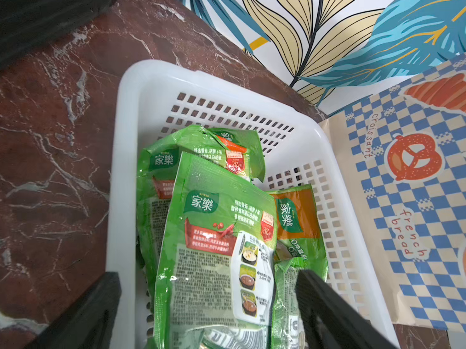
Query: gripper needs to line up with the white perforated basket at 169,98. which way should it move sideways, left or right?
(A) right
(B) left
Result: B
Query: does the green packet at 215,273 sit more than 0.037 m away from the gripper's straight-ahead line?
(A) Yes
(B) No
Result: A
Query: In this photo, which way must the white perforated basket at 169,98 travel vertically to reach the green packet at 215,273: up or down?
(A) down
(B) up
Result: A
